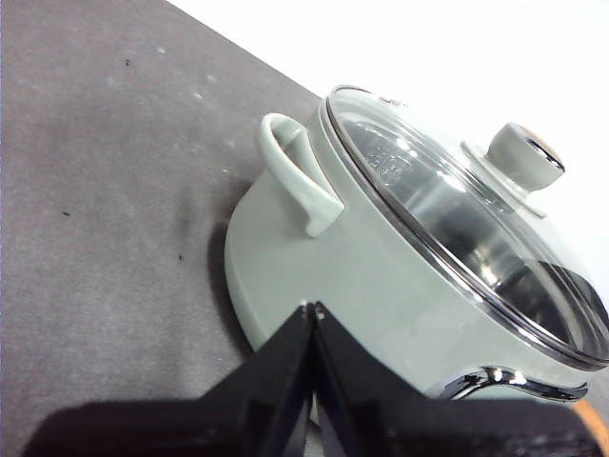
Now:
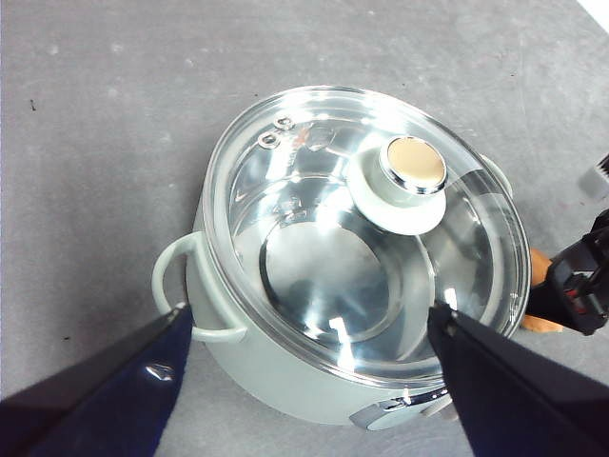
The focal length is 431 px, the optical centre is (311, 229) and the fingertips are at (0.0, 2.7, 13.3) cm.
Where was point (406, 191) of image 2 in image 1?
[538, 154]
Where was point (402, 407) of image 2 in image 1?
[506, 387]
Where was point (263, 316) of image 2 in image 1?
[377, 188]
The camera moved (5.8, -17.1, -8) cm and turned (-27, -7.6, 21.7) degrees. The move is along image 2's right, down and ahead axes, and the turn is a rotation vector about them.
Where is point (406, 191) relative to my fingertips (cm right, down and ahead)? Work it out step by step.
In image 1: (538, 154)
Lens distortion: small
Corrected for the turn = (538, 154) rotated by (27, 7.6, -21.7) degrees = (592, -251)
Shift in y = -251 − 191 = -442 px
Pixels from centre = -251 − 229 = -480 px
Depth = (focal length × move down − pixels from centre × move ahead) ÷ shift = (431 × (-17.1) − (-480) × (-8)) ÷ (-442) = (-7370.1 − 3840) ÷ (-442) = -11210.1 ÷ (-442) = 25.4 cm
Right of the camera = (x − centre x) × depth ÷ focal length = (406 − 311) × 25.4 ÷ 431 = 5.6 cm
Down from the camera = (y − centre y) × depth ÷ focal length = (191 − 229) × 25.4 ÷ 431 = -2.2 cm
Offset = (right, down, depth) − fingertips = (5.6, -2.2, 25.4) − (0.0, 2.7, 13.3) = (5.6, -4.9, 12.1) cm
Between the fingers? no
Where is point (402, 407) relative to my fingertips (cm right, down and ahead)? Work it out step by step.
In image 1: (506, 387)
Lens distortion: small
Corrected for the turn = (506, 387) rotated by (27, 7.6, -21.7) degrees = (584, 87)
Shift in y = 87 − 407 = -320 px
Pixels from centre = 87 − 229 = -142 px
Depth = (focal length × move down − pixels from centre × move ahead) ÷ shift = (431 × (-17.1) − (-142) × (-8)) ÷ (-320) = (-7370.1 − 1136) ÷ (-320) = -8506.1 ÷ (-320) = 26.6 cm
Right of the camera = (x − centre x) × depth ÷ focal length = (402 − 311) × 26.6 ÷ 431 = 5.6 cm
Down from the camera = (y − centre y) × depth ÷ focal length = (407 − 229) × 26.6 ÷ 431 = 11.0 cm
Offset = (right, down, depth) − fingertips = (5.6, 11.0, 26.6) − (0.0, 2.7, 13.3) = (5.6, 8.3, 13.3) cm
Between the fingers? no
